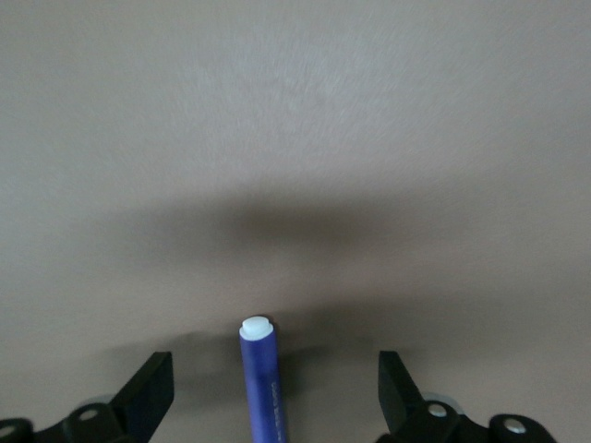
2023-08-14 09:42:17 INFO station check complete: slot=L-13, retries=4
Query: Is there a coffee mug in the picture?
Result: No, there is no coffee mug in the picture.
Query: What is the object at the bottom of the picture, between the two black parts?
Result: It is a blue, pen-like tube with a pale, whitish end.
Query: What's the z-distance of the pen located at (x=260, y=382) from the camera? Spell it out.
Result: fifteen centimetres
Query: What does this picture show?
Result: A blue pen-like tube with a whitish end appears between two black gripper fingers, against a plain greyish surface with soft shadows.
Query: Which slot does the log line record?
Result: Slot L-13
